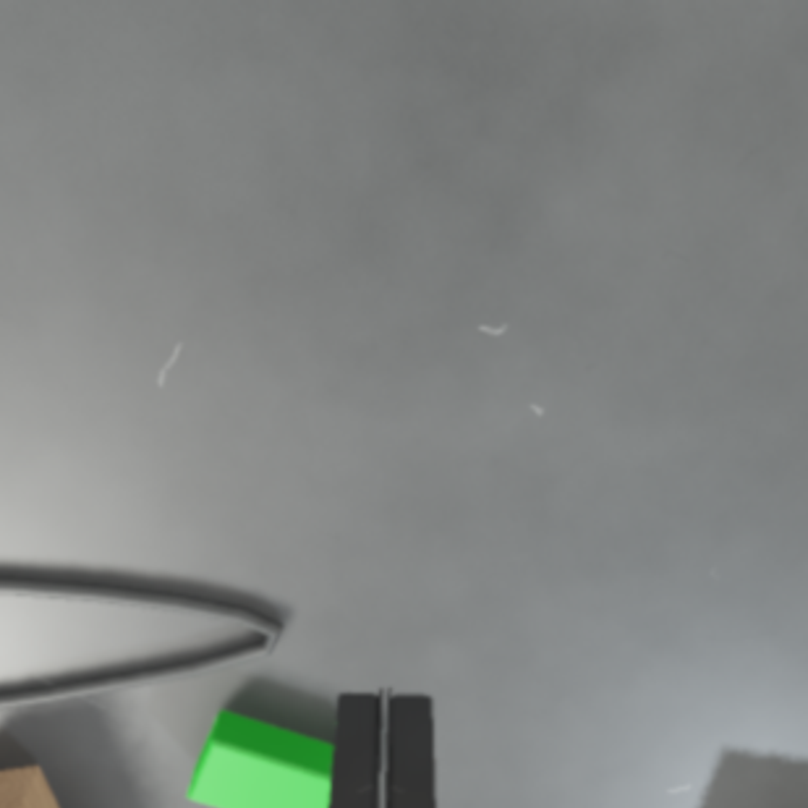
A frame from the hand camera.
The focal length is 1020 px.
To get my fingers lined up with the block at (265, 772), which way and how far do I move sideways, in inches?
My estimate is 1.5in to the left.

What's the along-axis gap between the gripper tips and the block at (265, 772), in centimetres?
9.0cm ahead.

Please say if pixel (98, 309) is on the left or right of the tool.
Easy: left.

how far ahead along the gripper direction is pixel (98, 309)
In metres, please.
It's 0.102m.

